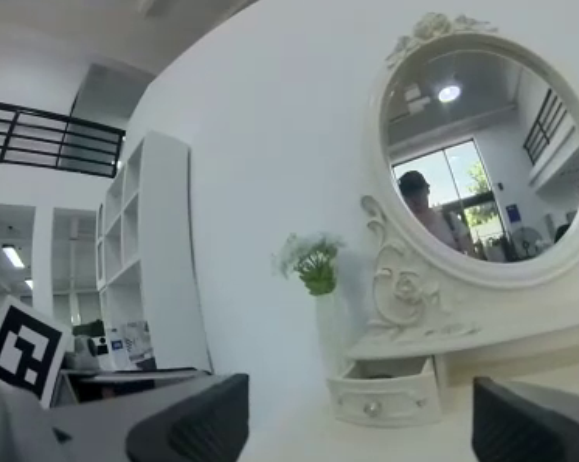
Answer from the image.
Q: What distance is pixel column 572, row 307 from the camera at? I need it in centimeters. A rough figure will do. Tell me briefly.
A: From where the picture was taken, pixel column 572, row 307 is about 20 cm away.
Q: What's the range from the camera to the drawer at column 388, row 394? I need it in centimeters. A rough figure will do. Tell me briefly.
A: Along the camera's viewing axis, the drawer at column 388, row 394 is 25 cm out.
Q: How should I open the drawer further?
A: Pull its knob gently straight out.
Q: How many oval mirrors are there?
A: One.
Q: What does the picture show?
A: A white dressing table with an ornate oval mirror, a slightly open small drawer and a vase of white flowers, with white shelves to the left and dark gripper fingers in the foreground.
